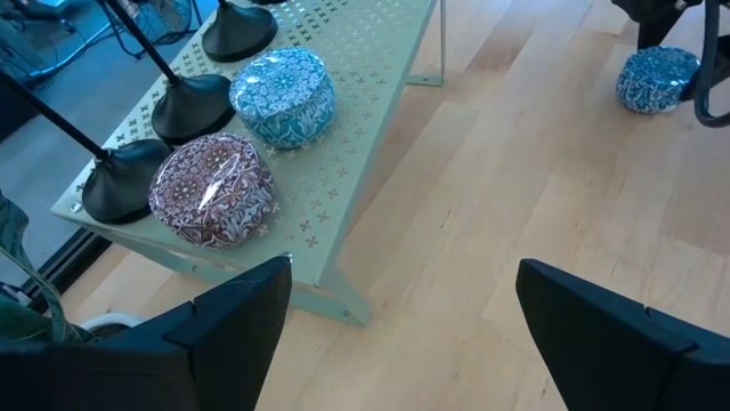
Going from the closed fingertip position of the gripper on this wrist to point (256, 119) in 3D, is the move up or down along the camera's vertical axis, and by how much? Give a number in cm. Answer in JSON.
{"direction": "up", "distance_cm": 7.2}

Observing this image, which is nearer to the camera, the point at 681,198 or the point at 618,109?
the point at 681,198

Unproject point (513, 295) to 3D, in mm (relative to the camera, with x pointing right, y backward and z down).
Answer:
(121, -306, 71)

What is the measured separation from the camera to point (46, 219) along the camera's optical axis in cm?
172.9

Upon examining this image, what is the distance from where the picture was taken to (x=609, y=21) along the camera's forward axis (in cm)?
45.4

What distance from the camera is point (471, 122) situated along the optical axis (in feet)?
1.349

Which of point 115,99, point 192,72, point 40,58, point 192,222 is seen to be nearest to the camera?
point 192,222

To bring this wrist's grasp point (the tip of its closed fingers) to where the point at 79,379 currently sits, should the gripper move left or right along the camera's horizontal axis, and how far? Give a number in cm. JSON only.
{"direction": "left", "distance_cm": 4.1}

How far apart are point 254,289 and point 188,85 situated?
0.785ft

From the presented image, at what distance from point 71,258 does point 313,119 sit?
0.358 meters

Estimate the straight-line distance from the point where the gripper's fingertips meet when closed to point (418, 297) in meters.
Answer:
0.222

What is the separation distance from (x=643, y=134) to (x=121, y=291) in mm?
557

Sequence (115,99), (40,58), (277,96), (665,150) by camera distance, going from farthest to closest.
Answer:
(40,58) → (115,99) → (665,150) → (277,96)

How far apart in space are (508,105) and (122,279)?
463mm

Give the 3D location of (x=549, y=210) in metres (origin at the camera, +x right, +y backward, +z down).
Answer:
(0.167, -0.339, 0.001)

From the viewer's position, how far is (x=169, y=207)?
18.6 centimetres

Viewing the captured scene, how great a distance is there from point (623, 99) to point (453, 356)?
31.0 centimetres

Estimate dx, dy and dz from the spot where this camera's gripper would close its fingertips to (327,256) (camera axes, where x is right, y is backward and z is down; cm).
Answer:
(-3.2, -9.3, 0.7)

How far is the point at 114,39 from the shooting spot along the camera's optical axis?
251.8cm

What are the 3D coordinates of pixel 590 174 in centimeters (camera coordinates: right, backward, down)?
(21.2, -35.0, -3.3)

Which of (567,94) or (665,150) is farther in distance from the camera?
(567,94)

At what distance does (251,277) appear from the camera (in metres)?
0.089

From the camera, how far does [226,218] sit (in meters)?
0.186

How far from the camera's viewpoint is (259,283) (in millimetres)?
85

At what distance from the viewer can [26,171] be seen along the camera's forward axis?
6.418ft

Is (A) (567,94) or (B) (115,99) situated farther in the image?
(B) (115,99)

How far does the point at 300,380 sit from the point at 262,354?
24.4 cm
